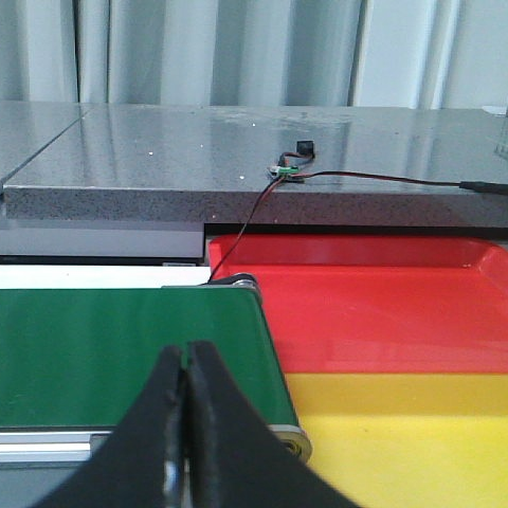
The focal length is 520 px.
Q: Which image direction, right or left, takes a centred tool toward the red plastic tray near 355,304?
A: right
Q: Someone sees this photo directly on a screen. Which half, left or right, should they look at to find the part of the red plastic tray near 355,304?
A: right
